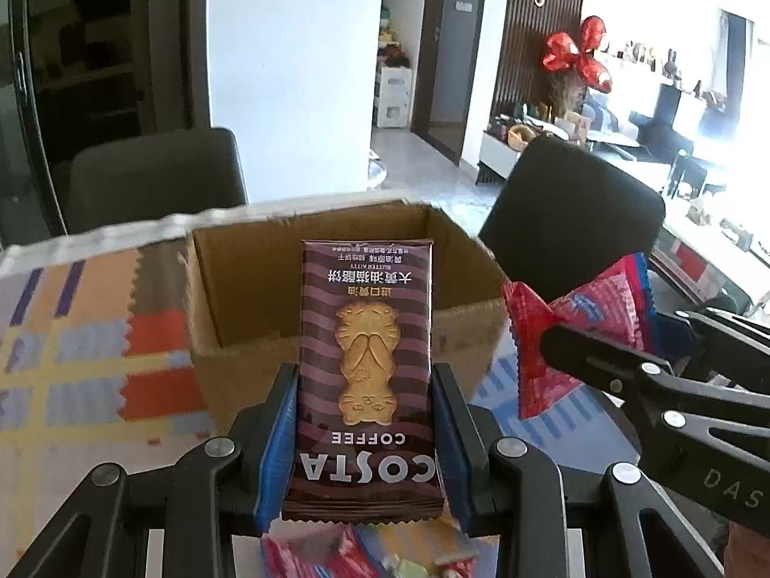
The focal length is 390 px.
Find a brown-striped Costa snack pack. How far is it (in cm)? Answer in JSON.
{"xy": [363, 444], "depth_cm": 10.3}
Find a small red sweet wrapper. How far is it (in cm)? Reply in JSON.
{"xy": [612, 305], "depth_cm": 14.2}
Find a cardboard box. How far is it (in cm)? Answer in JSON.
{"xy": [242, 268], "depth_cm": 35.0}
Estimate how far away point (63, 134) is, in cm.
243.8
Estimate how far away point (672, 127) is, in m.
2.574
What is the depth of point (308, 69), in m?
1.229
